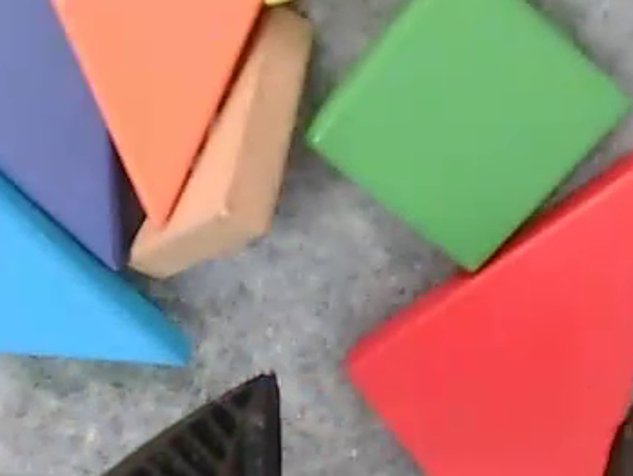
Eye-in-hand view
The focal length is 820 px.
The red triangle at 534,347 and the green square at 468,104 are 45 mm apart.
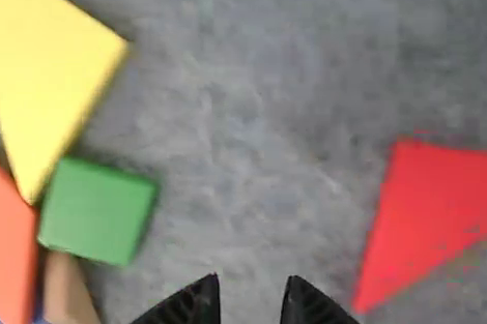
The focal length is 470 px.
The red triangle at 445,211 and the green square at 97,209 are 128 mm apart.
